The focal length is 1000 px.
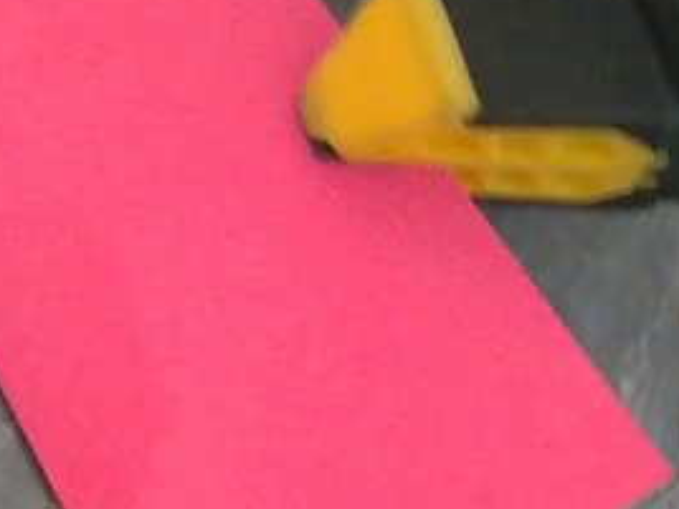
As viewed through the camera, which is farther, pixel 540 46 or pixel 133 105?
pixel 133 105

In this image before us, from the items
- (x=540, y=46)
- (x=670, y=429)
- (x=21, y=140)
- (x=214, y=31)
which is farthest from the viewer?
(x=670, y=429)

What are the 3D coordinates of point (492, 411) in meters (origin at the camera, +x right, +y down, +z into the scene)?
(0.034, 0.035, 0.227)

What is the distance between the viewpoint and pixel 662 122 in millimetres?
172

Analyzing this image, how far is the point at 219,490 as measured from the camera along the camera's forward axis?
0.627 ft

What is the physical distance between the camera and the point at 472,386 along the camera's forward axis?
0.743ft

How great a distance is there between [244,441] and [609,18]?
10.4 centimetres

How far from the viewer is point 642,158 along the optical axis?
0.184 m

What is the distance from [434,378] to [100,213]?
81mm

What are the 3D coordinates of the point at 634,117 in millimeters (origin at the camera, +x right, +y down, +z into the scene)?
(49, -23, 171)

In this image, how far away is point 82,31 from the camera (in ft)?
0.696

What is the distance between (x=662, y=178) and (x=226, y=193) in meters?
0.088

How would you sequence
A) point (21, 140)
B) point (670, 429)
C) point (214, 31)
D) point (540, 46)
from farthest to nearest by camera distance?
1. point (670, 429)
2. point (214, 31)
3. point (21, 140)
4. point (540, 46)

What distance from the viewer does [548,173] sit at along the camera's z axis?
196 millimetres

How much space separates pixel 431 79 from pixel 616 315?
0.107 m

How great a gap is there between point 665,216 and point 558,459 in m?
0.086

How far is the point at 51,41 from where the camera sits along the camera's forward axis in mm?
207

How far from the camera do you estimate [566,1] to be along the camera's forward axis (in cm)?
17.7

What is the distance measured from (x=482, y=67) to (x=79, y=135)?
3.30 inches

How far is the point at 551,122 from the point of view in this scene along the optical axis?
17.4 cm

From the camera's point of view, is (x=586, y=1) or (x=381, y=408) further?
(x=381, y=408)

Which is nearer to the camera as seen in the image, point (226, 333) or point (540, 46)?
point (540, 46)

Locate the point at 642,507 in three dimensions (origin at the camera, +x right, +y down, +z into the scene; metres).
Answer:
(0.070, 0.059, 0.241)
